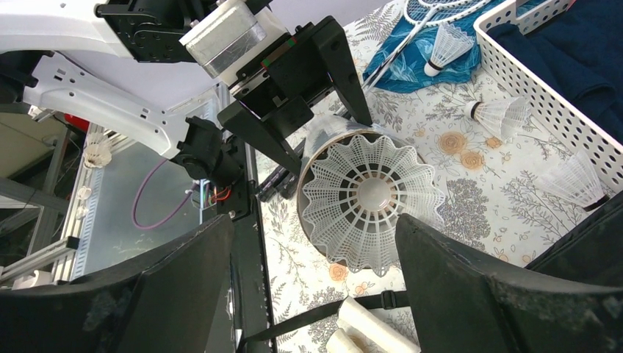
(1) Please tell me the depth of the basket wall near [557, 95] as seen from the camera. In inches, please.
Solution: about 14.0 inches
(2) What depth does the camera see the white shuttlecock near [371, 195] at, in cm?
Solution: about 16.4 centimetres
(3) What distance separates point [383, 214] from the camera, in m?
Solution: about 0.164 metres
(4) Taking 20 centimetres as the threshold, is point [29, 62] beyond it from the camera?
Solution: yep
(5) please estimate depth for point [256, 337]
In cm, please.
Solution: about 46.8 centimetres
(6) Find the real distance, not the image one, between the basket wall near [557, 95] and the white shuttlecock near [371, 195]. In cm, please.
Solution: about 32.9 centimetres
